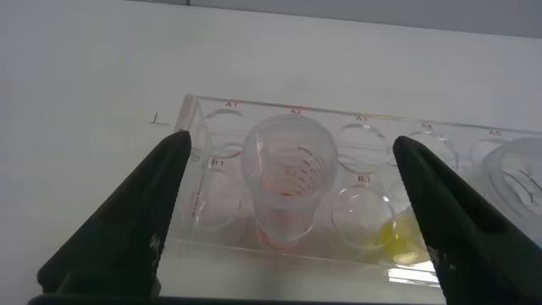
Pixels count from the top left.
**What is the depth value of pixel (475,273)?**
around 2.8in

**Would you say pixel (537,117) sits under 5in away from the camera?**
no

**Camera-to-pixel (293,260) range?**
around 7.2in

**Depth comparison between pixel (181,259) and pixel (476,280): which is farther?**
pixel (181,259)

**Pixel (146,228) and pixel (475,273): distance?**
around 3.6in

